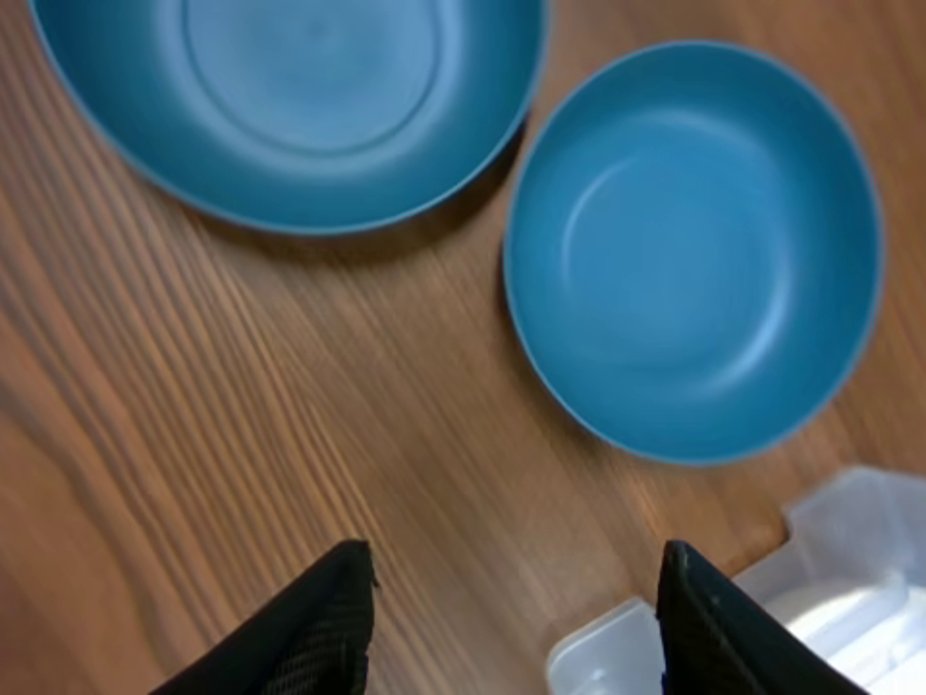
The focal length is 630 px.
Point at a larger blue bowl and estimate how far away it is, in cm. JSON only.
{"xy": [290, 87], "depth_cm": 29.5}
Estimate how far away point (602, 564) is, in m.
0.35
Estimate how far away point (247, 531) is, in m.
0.30
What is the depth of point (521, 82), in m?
0.28
